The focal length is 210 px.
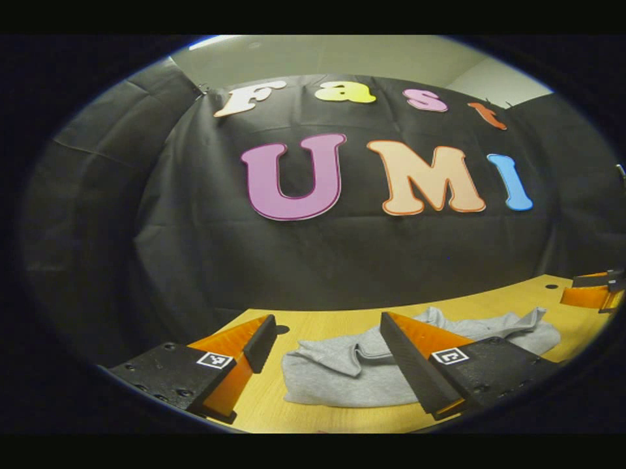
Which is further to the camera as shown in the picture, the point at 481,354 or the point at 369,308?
the point at 369,308

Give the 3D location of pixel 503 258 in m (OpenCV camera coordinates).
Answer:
(0.654, 0.086, 0.489)

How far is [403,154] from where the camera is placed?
0.550m

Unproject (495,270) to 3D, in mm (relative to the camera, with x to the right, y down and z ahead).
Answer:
(620, 134, 495)

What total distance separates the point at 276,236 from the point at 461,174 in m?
0.647

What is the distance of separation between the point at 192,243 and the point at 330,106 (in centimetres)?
68.0

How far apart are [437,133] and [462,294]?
0.641 m

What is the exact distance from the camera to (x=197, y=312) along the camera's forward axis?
1.934 ft

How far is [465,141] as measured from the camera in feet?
1.804

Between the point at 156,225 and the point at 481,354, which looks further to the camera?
the point at 156,225

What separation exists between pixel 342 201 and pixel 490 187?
55.3cm

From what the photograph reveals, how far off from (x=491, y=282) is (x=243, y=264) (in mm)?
826

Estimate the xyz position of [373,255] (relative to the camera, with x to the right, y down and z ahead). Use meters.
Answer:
(0.169, 0.067, 0.565)

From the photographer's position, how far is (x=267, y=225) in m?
0.581

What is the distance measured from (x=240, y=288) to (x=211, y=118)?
0.694 meters

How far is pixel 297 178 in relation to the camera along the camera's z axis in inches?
22.30

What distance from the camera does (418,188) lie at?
546 millimetres

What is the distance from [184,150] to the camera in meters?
0.586

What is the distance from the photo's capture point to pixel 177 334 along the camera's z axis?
55.5cm

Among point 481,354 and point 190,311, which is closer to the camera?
point 481,354

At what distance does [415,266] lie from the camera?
55.9cm
